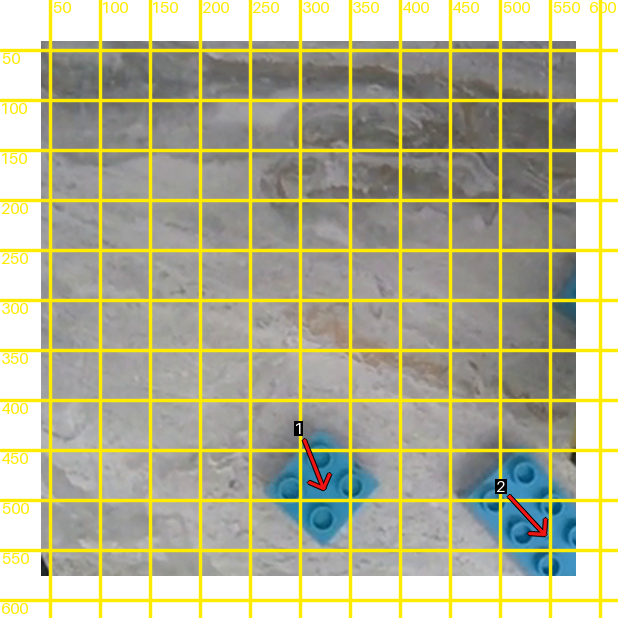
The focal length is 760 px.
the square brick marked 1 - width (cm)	3.2
